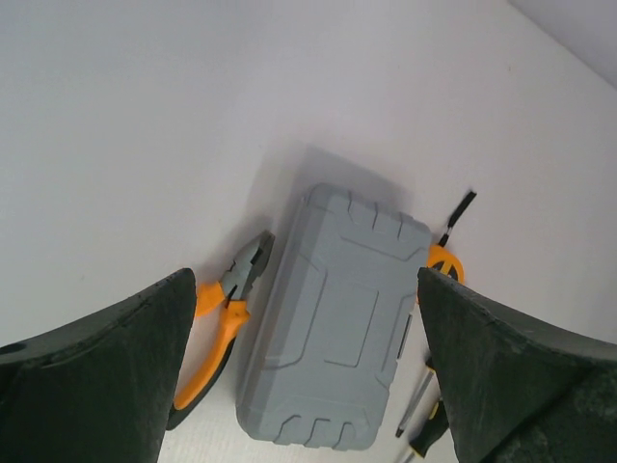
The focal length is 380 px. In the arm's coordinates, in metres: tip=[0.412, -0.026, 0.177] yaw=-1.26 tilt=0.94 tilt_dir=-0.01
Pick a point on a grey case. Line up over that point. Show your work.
Grey case: pixel (320, 373)
Spot straight below the gripper: (227, 256)
Error right in the picture: about 0.060 m
Error up in the picture: about -0.088 m
Picture right, in the arm's axes = (cos(yaw), sin(yaw)) = (cos(-1.26), sin(-1.26)) = (0.306, -0.952)
Picture up, in the arm's axes = (-sin(yaw), cos(yaw)) = (0.952, 0.306)
Move = error right * picture right + error up * picture up = 0.060 * (0.306, -0.952) + (-0.088) * (0.952, 0.306) = (-0.065, -0.084) m
New position = tip + move = (0.412, -0.026) + (-0.065, -0.084) = (0.347, -0.110) m
Distance to move = sqrt((-0.065)^2 + (-0.084)^2) = 0.106 m
Already lined up (within 0.02 m)? 0.106 >= 0.02, so no
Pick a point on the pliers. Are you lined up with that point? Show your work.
Pliers: pixel (234, 286)
Spot straight below the gripper: (227, 256)
Error right in the picture: about 0.002 m
Error up in the picture: about -0.022 m
Picture right, in the arm's axes = (cos(yaw), sin(yaw)) = (cos(-1.26), sin(-1.26)) = (0.306, -0.952)
Picture up, in the arm's axes = (-sin(yaw), cos(yaw)) = (0.952, 0.306)
Move = error right * picture right + error up * picture up = 0.002 * (0.306, -0.952) + (-0.022) * (0.952, 0.306) = (-0.020, -0.009) m
New position = tip + move = (0.412, -0.026) + (-0.020, -0.009) = (0.392, -0.035) m
Distance to move = sqrt((-0.020)^2 + (-0.009)^2) = 0.022 m
Lined up (within 0.02 m)? 0.022 >= 0.02, so no
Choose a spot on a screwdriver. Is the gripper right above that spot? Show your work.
Screwdriver: pixel (436, 424)
Spot straight below the gripper: (227, 256)
Error right in the picture: about 0.202 m
Error up in the picture: about -0.174 m
Picture right, in the arm's axes = (cos(yaw), sin(yaw)) = (cos(-1.26), sin(-1.26)) = (0.306, -0.952)
Picture up, in the arm's axes = (-sin(yaw), cos(yaw)) = (0.952, 0.306)
Move = error right * picture right + error up * picture up = 0.202 * (0.306, -0.952) + (-0.174) * (0.952, 0.306) = (-0.104, -0.246) m
New position = tip + move = (0.412, -0.026) + (-0.104, -0.246) = (0.308, -0.272) m
Distance to move = sqrt((-0.104)^2 + (-0.246)^2) = 0.267 m
Lined up (within 0.02 m)? 0.267 >= 0.02, so no
